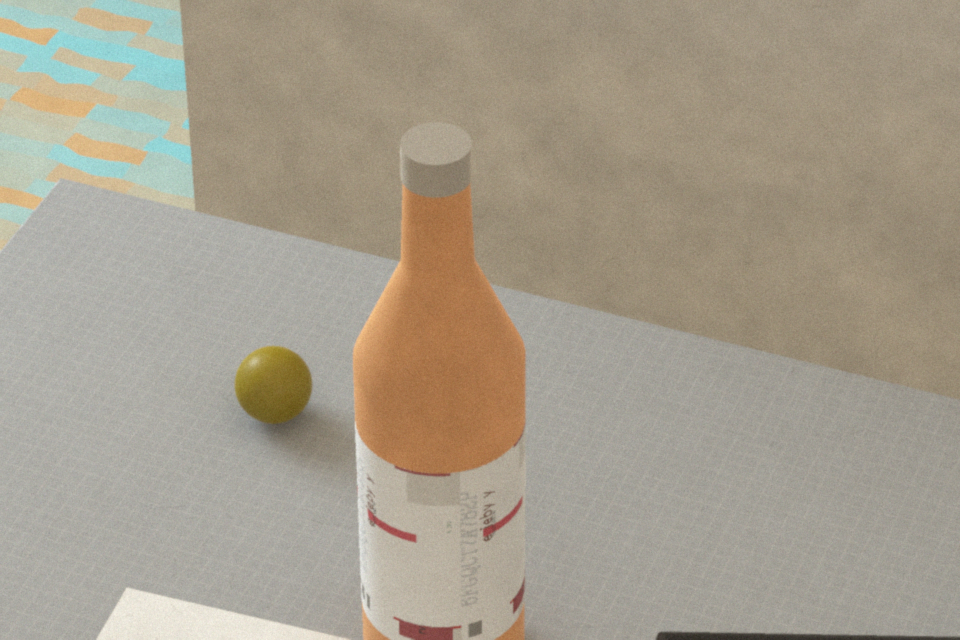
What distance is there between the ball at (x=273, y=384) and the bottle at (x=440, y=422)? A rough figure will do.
0.3 metres

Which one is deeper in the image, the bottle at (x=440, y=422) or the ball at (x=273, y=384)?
the ball

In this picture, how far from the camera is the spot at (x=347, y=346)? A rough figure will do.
1.8 metres

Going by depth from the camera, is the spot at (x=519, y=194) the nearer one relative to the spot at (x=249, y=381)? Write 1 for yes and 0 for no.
0

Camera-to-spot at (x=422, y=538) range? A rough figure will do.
1.5 metres

